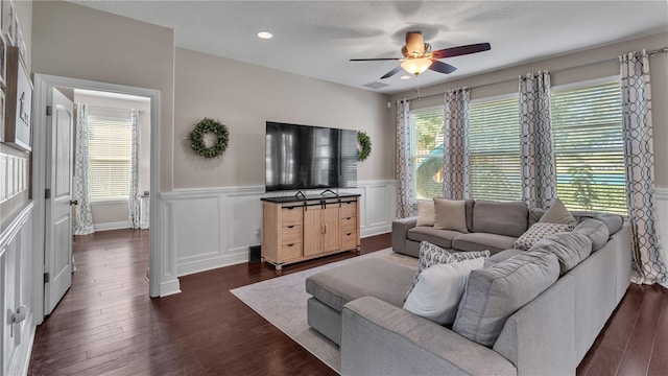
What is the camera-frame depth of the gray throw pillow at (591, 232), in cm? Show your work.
Edge pixels: (581, 220), (605, 243)
True size across the line of sight ≈ 26.0 cm
Size in the image = √((605 - 581)² + (243 - 220)²) = 33 px
Focal length ≈ 310 px
Depth = focal length × true size / size in the image = 310 × 26.0 / 33 = 244.2 cm
